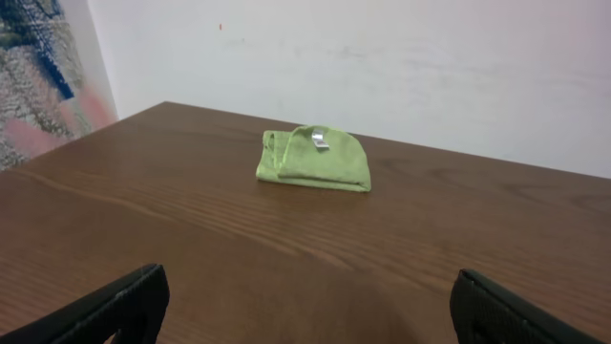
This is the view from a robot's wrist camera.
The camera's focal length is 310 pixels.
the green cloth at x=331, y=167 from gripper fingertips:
36.1 cm
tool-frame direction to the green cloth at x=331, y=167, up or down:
down
